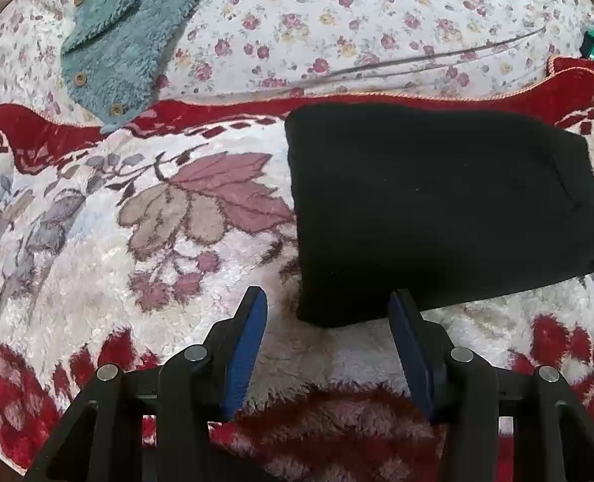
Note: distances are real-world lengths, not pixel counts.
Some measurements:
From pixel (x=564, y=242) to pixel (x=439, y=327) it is 5 inches.
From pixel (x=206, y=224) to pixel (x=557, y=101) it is 22 inches.
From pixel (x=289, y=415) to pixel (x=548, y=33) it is 29 inches.
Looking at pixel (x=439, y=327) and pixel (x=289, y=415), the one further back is pixel (x=289, y=415).
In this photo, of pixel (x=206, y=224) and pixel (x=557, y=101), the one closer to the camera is pixel (x=206, y=224).
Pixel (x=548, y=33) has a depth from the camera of 14 inches.
